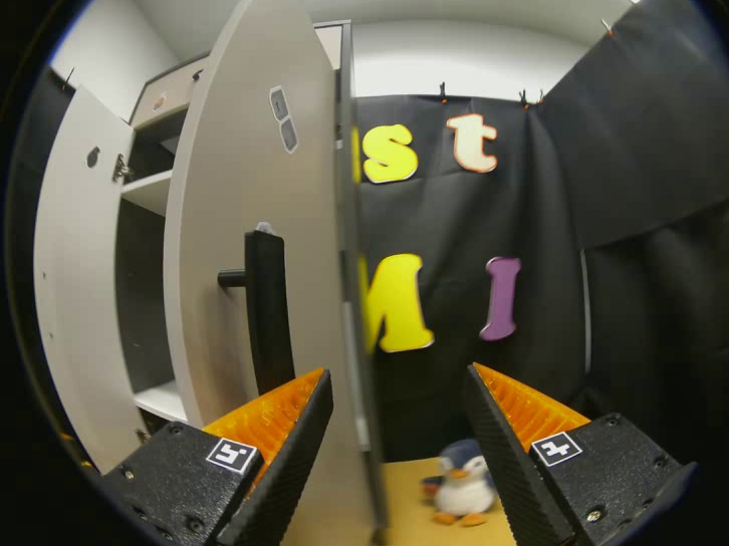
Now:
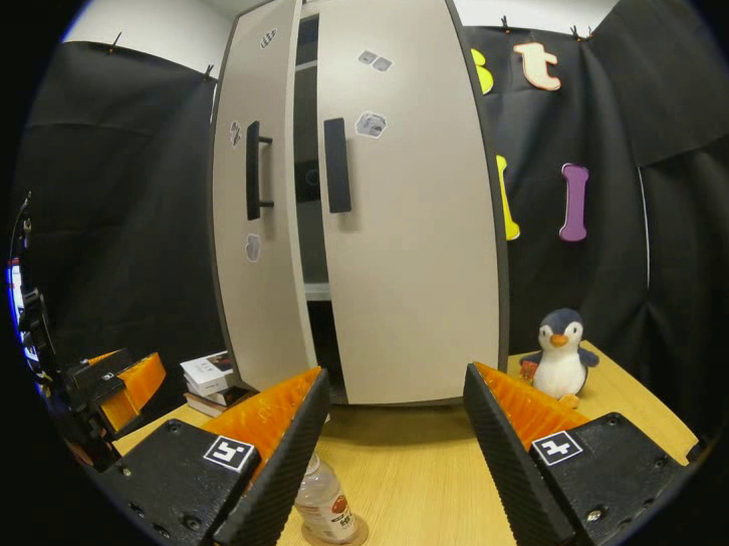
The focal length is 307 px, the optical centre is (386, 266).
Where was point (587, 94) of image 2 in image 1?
[529, 173]
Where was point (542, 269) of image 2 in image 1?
[459, 374]
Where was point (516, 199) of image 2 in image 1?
[430, 303]
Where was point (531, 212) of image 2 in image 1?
[447, 315]
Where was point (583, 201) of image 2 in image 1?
[512, 296]
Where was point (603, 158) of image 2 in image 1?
[540, 245]
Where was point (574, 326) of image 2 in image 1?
[478, 463]
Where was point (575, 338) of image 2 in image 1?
[478, 471]
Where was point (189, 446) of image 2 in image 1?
on the gripper
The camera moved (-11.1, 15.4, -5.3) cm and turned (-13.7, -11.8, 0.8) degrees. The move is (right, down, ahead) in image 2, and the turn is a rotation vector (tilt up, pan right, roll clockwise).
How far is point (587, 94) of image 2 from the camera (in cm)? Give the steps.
In image 1: (529, 173)
Lens distortion: too large to triangulate
Depth ≈ 77.4 cm
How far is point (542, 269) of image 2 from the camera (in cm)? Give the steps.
In image 1: (459, 374)
Lens distortion: too large to triangulate
Depth ≈ 91.5 cm
